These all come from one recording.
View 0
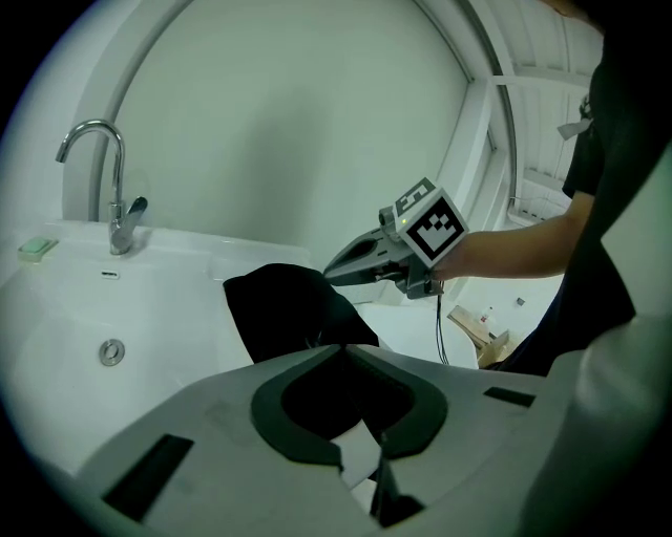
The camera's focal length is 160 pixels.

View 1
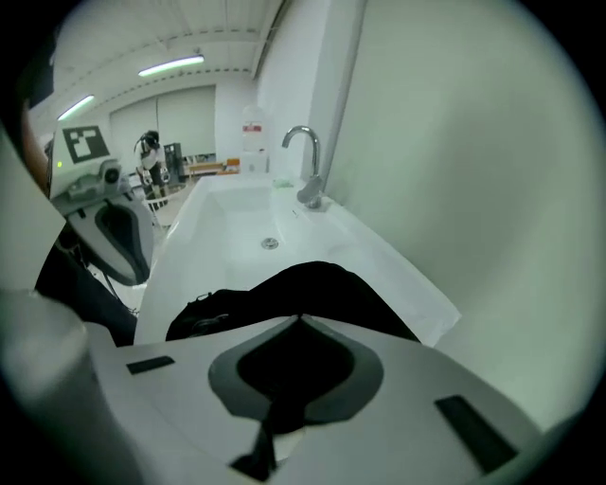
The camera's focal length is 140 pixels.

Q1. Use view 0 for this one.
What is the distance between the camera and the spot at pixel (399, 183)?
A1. Roughly 30 inches

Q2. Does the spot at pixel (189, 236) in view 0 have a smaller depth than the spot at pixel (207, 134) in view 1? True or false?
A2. True

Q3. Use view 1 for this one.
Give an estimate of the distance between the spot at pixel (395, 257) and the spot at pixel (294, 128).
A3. Roughly 19 inches

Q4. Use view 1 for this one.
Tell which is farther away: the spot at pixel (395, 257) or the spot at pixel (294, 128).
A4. The spot at pixel (294, 128)

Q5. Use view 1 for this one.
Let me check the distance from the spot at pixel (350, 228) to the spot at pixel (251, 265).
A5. Roughly 13 inches

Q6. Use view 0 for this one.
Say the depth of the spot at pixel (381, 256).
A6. Roughly 8 inches

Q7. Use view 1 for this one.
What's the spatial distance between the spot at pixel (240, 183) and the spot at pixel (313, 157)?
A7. Roughly 18 inches

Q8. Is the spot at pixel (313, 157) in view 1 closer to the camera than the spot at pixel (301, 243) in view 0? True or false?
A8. True

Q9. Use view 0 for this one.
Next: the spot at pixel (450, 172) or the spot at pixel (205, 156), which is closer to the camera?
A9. The spot at pixel (205, 156)

